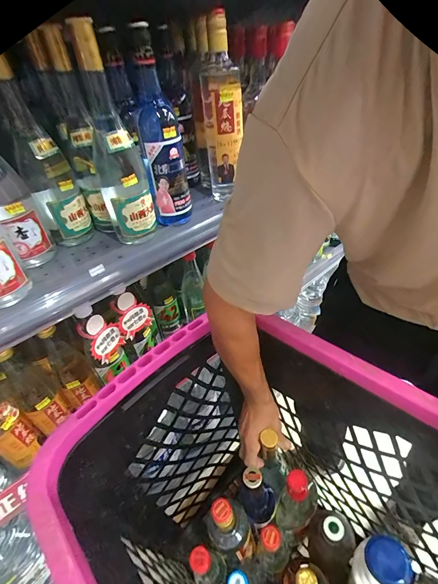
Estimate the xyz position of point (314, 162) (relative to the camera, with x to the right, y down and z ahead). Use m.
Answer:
(0.061, -0.083, 0.192)

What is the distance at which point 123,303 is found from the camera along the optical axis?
543 millimetres

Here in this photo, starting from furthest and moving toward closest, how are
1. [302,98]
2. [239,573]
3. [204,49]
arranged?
[204,49] → [239,573] → [302,98]

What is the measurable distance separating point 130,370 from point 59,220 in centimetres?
25.0

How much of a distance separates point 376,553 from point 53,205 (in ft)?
2.132

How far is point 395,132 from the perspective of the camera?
0.181 meters

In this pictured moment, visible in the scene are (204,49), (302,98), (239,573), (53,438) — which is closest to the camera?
(302,98)

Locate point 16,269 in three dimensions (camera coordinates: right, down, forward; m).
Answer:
(-0.255, -0.028, 0.376)

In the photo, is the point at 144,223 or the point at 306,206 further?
the point at 144,223

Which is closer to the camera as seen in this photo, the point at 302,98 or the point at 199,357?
the point at 302,98

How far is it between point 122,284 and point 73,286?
0.070 m

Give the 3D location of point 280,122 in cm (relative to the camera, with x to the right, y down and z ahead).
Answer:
(4.0, -11.0, 19.3)

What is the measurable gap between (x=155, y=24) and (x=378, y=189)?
45.7 cm

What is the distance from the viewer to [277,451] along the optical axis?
0.570 m

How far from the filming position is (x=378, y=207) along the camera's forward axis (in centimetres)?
22.4

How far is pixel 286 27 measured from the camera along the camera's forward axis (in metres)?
0.504

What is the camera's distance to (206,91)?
0.482 meters

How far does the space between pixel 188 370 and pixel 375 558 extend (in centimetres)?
34.9

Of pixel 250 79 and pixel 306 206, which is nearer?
pixel 306 206

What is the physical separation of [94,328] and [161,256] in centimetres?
17.1

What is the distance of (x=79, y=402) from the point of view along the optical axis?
553mm

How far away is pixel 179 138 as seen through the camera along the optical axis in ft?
1.455

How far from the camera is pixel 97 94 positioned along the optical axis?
36.8 centimetres
